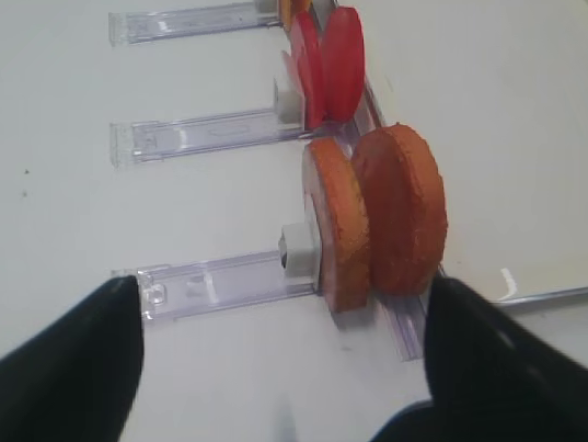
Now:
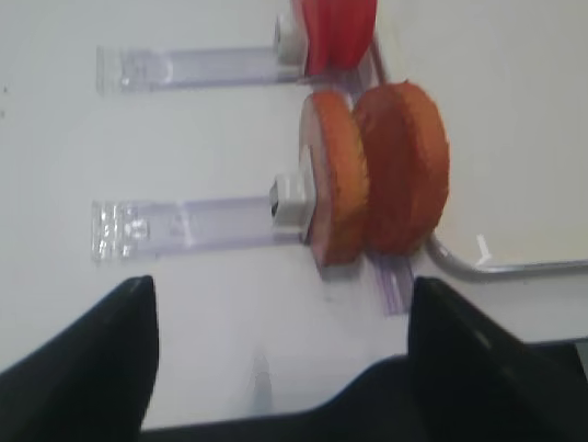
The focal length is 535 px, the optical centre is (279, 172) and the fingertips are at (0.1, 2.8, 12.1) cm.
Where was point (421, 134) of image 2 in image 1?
[414, 170]
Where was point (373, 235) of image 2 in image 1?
[381, 276]
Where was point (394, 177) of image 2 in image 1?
[395, 215]
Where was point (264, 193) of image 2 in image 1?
[274, 247]
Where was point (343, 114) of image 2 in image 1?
[338, 158]
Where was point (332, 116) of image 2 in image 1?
[328, 161]
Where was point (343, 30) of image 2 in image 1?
[335, 83]
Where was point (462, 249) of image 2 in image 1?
[477, 286]
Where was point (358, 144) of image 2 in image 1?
[355, 185]
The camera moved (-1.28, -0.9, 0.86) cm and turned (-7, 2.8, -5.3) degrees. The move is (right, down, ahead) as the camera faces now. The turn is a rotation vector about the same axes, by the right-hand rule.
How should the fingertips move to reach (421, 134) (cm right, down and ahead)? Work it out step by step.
Match in image 1: (414, 170)
Lens distortion: small
With the camera's turn undone = (414, 170) rotated by (7, -2.8, 5.3) degrees = (390, 116)
Disparity in x = 390 - 421 = -31 px
Pixels from centre = 390 - 279 = 111 px
Depth = (focal length * move right - pixels from centre * move ahead) / disparity = (535 * (-1.28) - 111 * 0.86) / (-31) = (-684.8 - 95.46) / (-31) = -780.26 / (-31) = 25.2 cm
Right of the camera = (x - centre x) * depth / focal length = (421 - 279) * 25.2 / 535 = 6.7 cm
Down from the camera = (y - centre y) * depth / focal length = (134 - 172) * 25.2 / 535 = -1.8 cm
From the fingertips = (right, down, depth) - fingertips = (6.7, -1.8, 25.2) - (0.1, 2.8, 12.1) = (6.6, -4.6, 13.1) cm
Between the fingers? no
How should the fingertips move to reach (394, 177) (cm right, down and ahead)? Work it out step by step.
Match in image 1: (395, 215)
Lens distortion: small
With the camera's turn undone = (395, 215) rotated by (7, -2.8, 5.3) degrees = (366, 159)
Disparity in x = 366 - 394 = -28 px
Pixels from centre = 366 - 279 = 87 px
Depth = (focal length * move right - pixels from centre * move ahead) / disparity = (535 * (-1.28) - 87 * 0.86) / (-28) = (-684.8 - 74.82) / (-28) = -759.62 / (-28) = 27.1 cm
Right of the camera = (x - centre x) * depth / focal length = (394 - 279) * 27.1 / 535 = 5.8 cm
Down from the camera = (y - centre y) * depth / focal length = (177 - 172) * 27.1 / 535 = 0.3 cm
From the fingertips = (right, down, depth) - fingertips = (5.8, 0.3, 27.1) - (0.1, 2.8, 12.1) = (5.7, -2.5, 15.0) cm
Between the fingers? no
